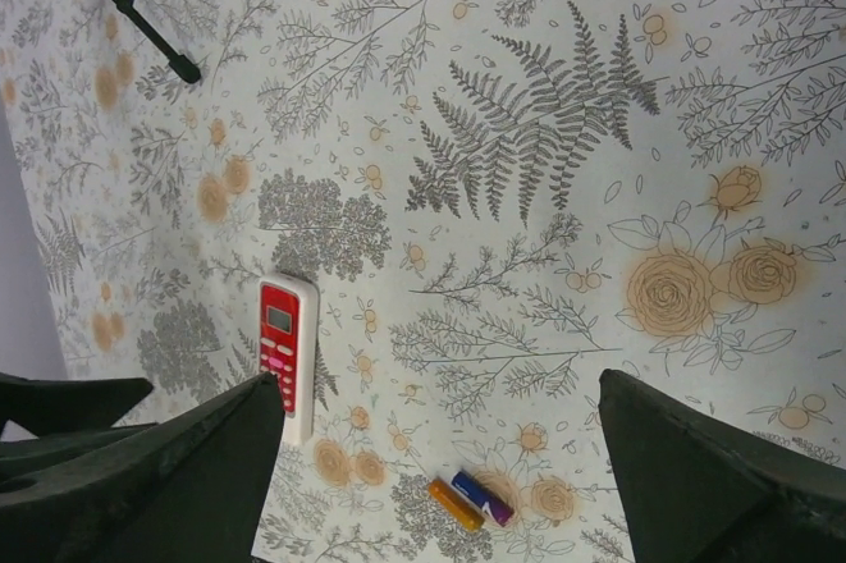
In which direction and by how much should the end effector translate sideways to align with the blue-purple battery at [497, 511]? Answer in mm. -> right 34
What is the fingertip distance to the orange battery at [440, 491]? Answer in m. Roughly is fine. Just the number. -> 0.24
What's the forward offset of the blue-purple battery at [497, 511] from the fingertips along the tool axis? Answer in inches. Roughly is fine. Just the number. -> 2
